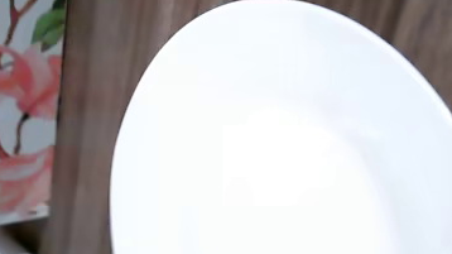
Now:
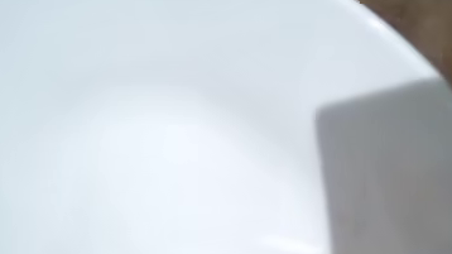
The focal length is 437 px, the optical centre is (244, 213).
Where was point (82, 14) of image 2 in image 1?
[258, 48]
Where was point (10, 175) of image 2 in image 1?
[170, 136]
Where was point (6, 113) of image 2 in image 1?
[185, 95]
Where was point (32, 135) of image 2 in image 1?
[195, 114]
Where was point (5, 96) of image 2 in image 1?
[188, 85]
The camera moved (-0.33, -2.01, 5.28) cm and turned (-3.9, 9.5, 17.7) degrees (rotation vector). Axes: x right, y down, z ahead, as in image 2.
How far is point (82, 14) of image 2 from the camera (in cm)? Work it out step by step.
In image 1: (258, 48)
Lens distortion: small
Corrected for the turn = (258, 48) rotated by (3.9, -9.5, -17.7) degrees = (127, 25)
Parallax in x = 127 - 82 = 45 px
Pixels from centre = 127 - 244 = -117 px
Depth = (focal length · move right - pixels from centre · move ahead) / parallax = (437 · (-0.33) - (-117) · 5.28) / 45 = (-144.21 - (-617.76)) / 45 = 473.55 / 45 = 10.5 cm
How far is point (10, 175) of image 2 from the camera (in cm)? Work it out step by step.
In image 1: (170, 136)
Lens distortion: small
Corrected for the turn = (170, 136) rotated by (3.9, -9.5, -17.7) degrees = (66, 140)
Parallax in x = 66 - 10 = 56 px
Pixels from centre = 66 - 244 = -178 px
Depth = (focal length · move right - pixels from centre · move ahead) / parallax = (437 · (-0.33) - (-178) · 5.28) / 56 = (-144.21 - (-939.84)) / 56 = 795.63 / 56 = 14.2 cm
